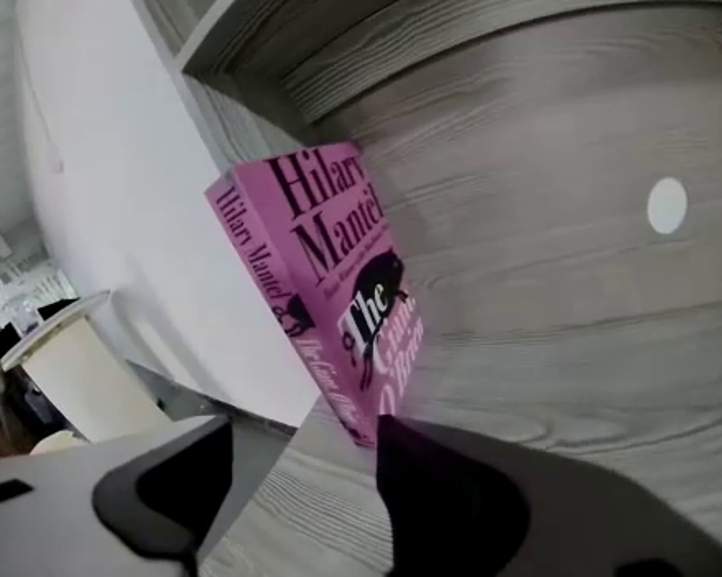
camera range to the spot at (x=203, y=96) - 12.0 cm
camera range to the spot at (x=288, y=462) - 21.4 cm
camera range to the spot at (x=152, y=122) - 28.0 cm
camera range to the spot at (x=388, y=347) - 22.6 cm
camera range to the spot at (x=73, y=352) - 46.1 cm
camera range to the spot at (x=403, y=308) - 26.8 cm
